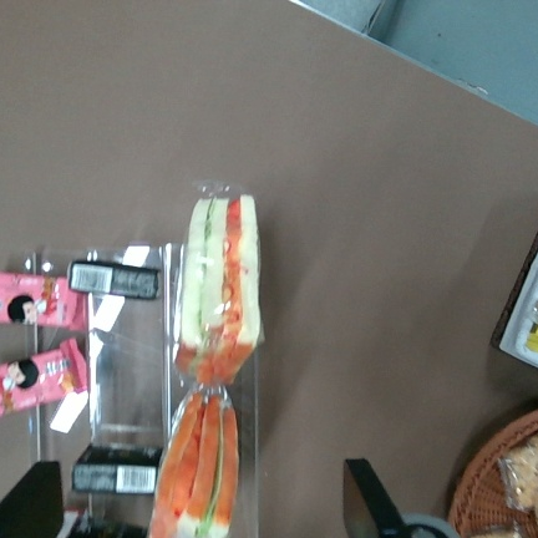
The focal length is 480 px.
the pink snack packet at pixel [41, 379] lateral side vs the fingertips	left
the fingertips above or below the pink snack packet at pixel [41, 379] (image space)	below
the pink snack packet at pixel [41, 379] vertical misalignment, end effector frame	down by 2.6 inches
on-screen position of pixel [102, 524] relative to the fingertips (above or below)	below
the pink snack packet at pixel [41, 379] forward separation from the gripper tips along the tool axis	12.4 inches
